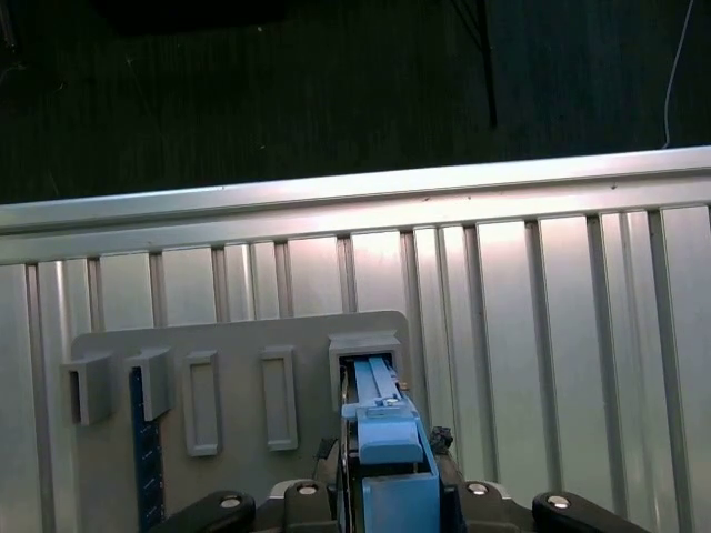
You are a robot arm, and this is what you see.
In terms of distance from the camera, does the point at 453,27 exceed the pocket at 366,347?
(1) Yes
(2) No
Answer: (1) Yes
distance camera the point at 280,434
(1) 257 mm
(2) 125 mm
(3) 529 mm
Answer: (1) 257 mm
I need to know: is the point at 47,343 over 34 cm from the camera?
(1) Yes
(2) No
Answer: (2) No
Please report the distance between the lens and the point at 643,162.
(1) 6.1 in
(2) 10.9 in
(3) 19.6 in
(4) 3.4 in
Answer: (2) 10.9 in
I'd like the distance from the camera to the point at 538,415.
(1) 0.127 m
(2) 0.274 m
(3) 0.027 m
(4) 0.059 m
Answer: (2) 0.274 m
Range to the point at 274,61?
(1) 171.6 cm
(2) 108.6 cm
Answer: (2) 108.6 cm
